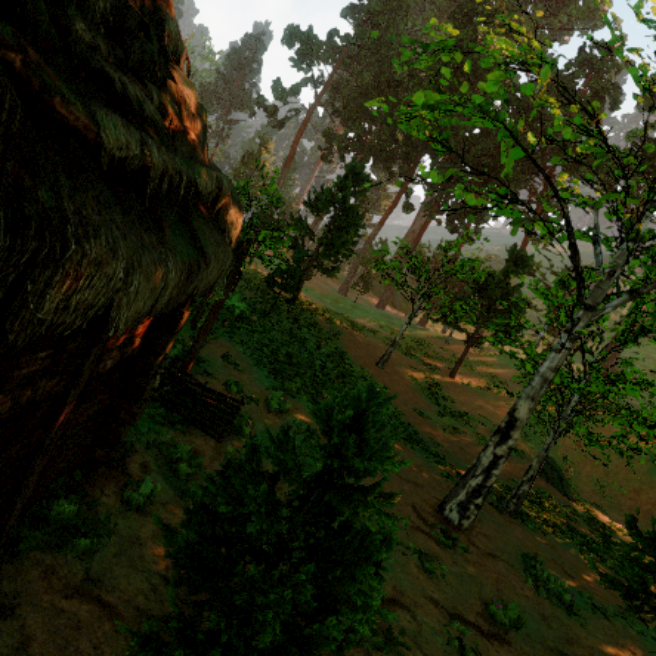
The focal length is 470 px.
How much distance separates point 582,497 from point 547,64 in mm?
20101

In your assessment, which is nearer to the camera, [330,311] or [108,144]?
[108,144]

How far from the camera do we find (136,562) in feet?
19.2

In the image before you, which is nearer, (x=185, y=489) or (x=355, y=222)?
(x=185, y=489)

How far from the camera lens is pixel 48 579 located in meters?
4.95

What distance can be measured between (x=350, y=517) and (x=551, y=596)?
10.1 m

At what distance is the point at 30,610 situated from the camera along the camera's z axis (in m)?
4.57

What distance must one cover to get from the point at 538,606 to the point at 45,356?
11.1 m

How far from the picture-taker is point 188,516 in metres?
4.08

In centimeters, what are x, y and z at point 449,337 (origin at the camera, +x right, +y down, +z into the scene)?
(949, 58, 3935)

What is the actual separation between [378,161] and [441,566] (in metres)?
47.6

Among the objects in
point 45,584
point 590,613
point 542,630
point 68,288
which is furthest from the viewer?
point 590,613

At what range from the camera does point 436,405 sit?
24.0 m

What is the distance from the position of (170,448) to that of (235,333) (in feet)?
26.1

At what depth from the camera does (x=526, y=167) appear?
45.1 m

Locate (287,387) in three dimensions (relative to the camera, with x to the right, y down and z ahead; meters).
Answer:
(-1.27, 1.72, 14.10)

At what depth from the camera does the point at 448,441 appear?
20287mm

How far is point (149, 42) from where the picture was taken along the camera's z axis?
161 inches

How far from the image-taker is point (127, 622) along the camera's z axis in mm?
5089

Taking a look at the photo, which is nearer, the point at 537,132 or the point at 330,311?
the point at 330,311

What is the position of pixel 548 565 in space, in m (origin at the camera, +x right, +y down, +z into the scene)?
(5.30, 5.73, 12.78)

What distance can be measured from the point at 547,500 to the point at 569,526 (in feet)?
6.21

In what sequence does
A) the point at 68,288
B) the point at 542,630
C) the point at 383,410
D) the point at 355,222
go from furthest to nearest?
the point at 355,222 > the point at 542,630 > the point at 383,410 > the point at 68,288
